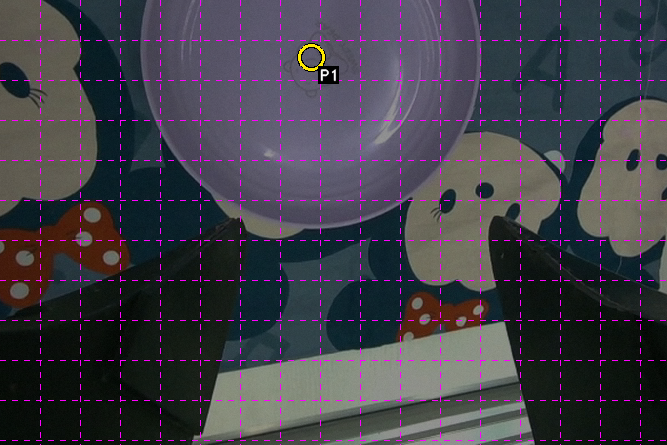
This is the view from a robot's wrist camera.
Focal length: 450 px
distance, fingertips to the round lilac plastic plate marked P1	6.3 inches.
